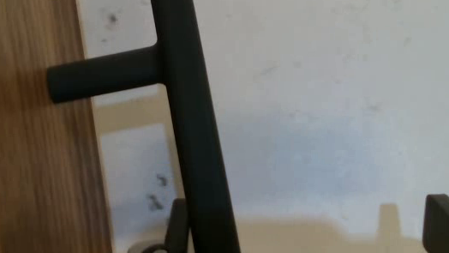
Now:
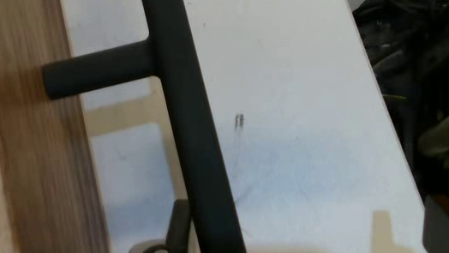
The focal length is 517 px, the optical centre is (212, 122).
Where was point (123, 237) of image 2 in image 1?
[380, 187]
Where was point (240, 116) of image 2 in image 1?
out of view
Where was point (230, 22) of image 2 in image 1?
out of view
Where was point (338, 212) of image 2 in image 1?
out of view
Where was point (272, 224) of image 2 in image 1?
out of view
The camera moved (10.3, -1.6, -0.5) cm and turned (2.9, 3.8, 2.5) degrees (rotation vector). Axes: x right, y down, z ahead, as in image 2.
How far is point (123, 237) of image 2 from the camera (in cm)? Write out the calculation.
In image 1: (380, 187)
Lens distortion: small
With the camera's turn undone = (380, 187) rotated by (-2.9, -3.8, -2.5) degrees = (347, 206)
Shift in x = 347 - 123 = 224 px
Pixels from centre = 347 - 212 = 135 px
Depth = (focal length * move right - pixels from centre * move ahead) / shift = (517 * 10.3 - 135 * (-0.5)) / 224 = (5325.1 - (-67.5)) / 224 = 5392.6 / 224 = 24.1 cm
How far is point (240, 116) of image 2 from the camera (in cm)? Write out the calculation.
In image 1: out of view, so can't triangulate
Depth by eye ~ 25.4 cm
